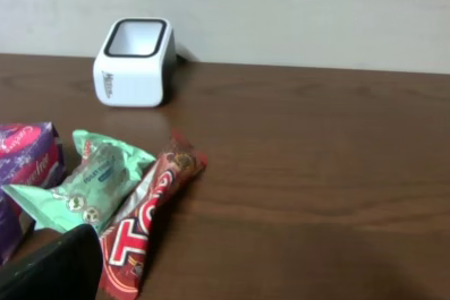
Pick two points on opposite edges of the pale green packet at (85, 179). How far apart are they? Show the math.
Actual size ~ 10.7 cm
Endpoints: (36, 222), (127, 144)
Size in the image = sqrt((127 - 36)**2 + (222 - 144)**2) = 120 px
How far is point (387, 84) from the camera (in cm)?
56.2
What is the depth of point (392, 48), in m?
0.59
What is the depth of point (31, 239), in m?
0.30
